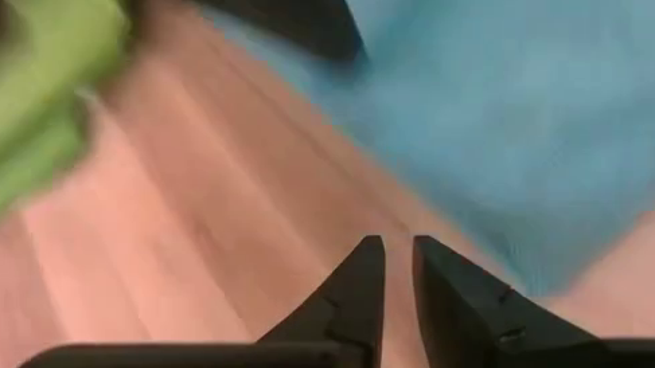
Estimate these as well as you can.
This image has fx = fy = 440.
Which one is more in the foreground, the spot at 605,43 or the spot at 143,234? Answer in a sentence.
Measured from the camera, the closer of the spot at 605,43 and the spot at 143,234 is the spot at 605,43.
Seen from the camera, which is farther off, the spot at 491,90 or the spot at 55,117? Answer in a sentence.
From the camera's viewpoint, the farther of the spot at 491,90 and the spot at 55,117 is the spot at 55,117.
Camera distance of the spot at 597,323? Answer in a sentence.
The distance from the camera to the spot at 597,323 is 5.2 inches.
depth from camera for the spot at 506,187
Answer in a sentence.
Looking through the camera, the spot at 506,187 is about 6.1 inches away.
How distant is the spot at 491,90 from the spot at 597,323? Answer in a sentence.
The real-world distance between the spot at 597,323 and the spot at 491,90 is approximately 3.6 inches.
